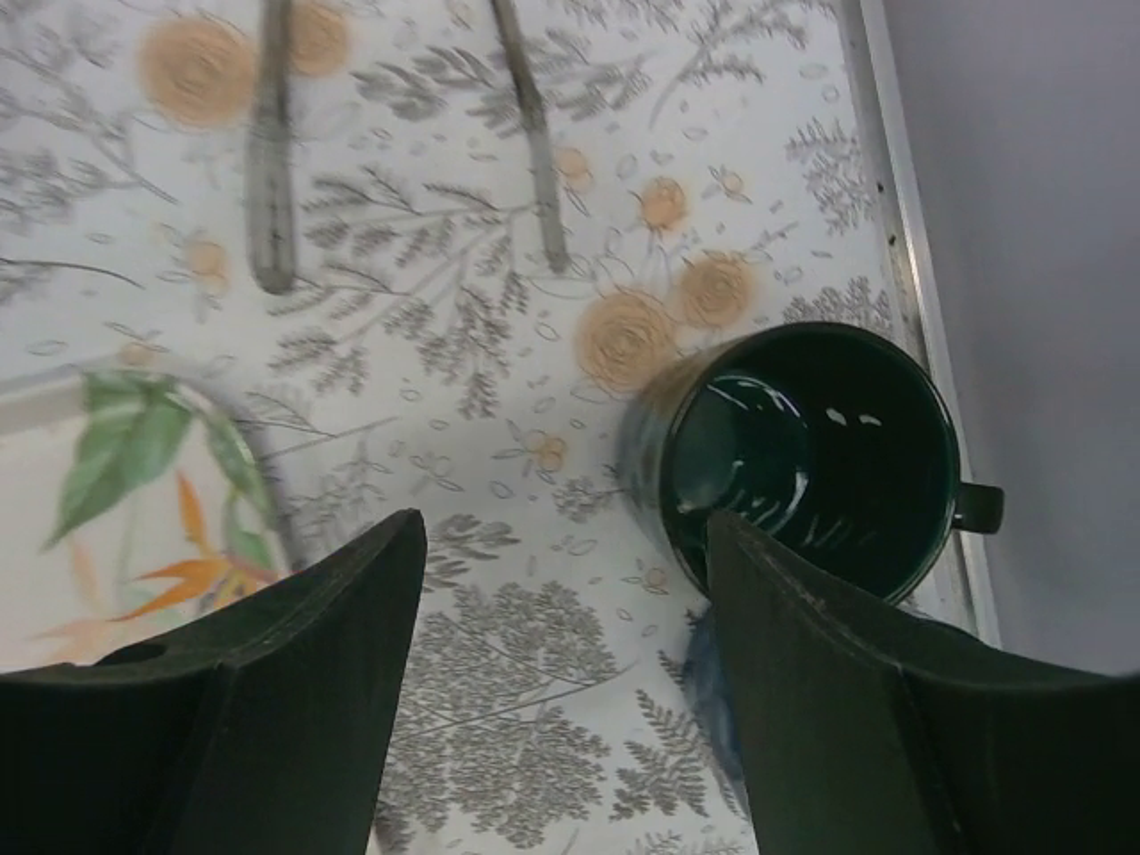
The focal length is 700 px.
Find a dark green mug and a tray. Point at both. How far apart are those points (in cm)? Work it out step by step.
Dark green mug: pixel (806, 428), depth ≈ 26.7 cm
Tray: pixel (136, 512), depth ≈ 24.6 cm
Difference in the image plane ≈ 24.6 cm
Depth difference = 26.7 − 24.6 = 2.1 cm
Straight-line distance = √(difference in the image plane² + depth difference²) = √(24.6² + 2.1²) = 24.7 cm
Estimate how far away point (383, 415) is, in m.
0.261
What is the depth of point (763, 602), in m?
0.105
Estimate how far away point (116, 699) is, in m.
0.049
